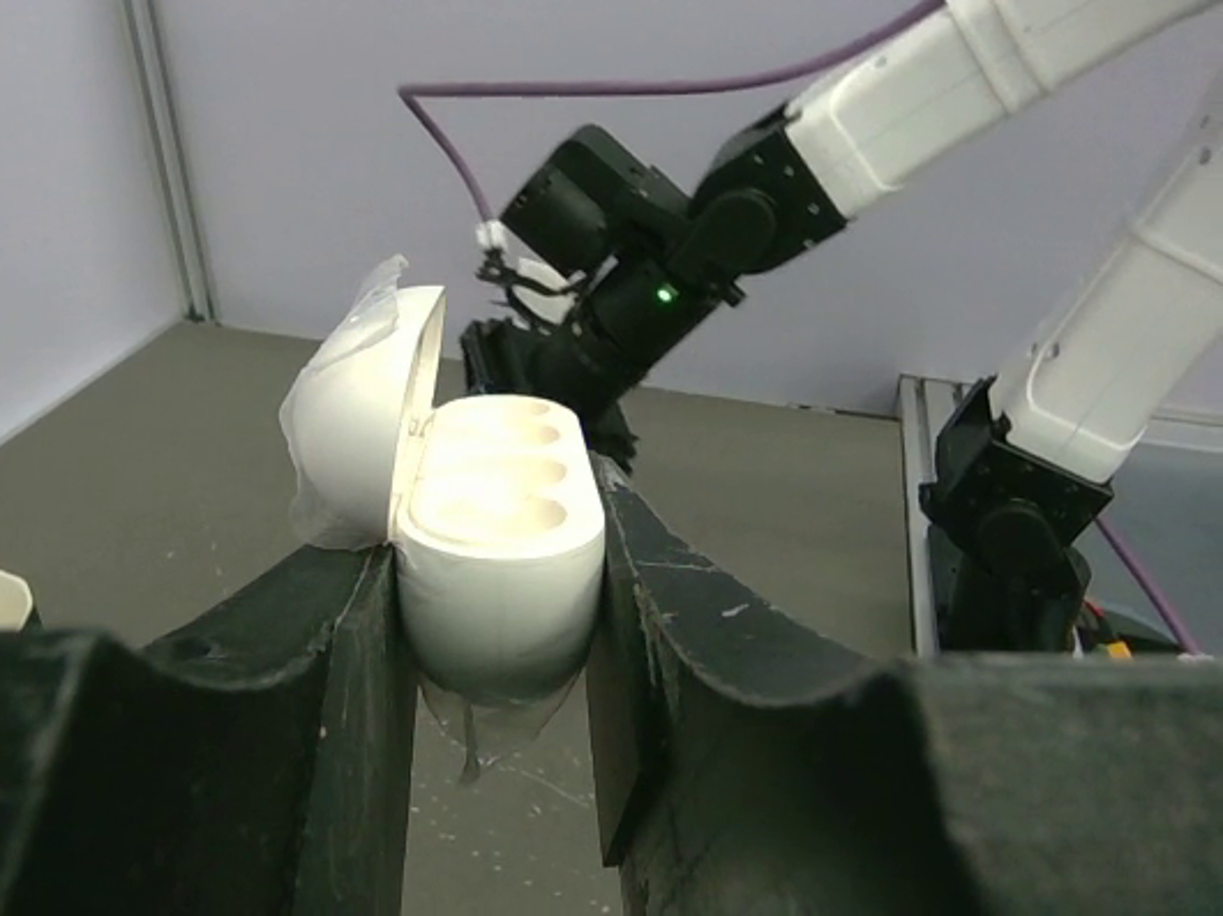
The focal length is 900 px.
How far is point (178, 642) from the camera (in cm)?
7.5
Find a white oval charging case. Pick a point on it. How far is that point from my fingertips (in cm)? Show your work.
Where the fingertips would meet: at (502, 479), depth ~ 14.9 cm
White oval charging case: at (476, 483), depth ~ 11.2 cm
Ahead = object depth - fingertip depth = 11.2 - 14.9 = -3.7 cm
Right of the fingertips ~ -0.3 cm
Down from the fingertips ~ -0.4 cm
Straight-line distance = sqrt(ahead**2 + right**2 + down**2) = sqrt((-3.7)**2 + (-0.3)**2 + (-0.4)**2) = 3.7 cm
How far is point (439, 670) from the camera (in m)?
0.103
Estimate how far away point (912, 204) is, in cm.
72.3
